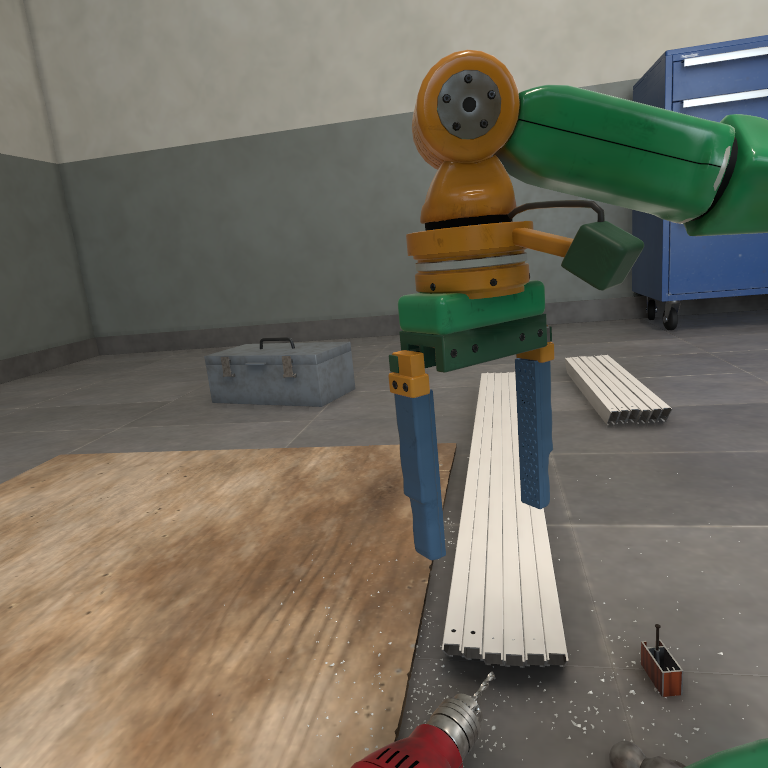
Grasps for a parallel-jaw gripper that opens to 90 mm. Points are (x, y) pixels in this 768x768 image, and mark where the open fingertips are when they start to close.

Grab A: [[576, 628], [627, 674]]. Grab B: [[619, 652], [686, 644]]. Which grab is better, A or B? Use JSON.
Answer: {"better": "B", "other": "misses"}

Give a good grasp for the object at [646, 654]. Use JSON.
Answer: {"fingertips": [[638, 662], [684, 658]]}

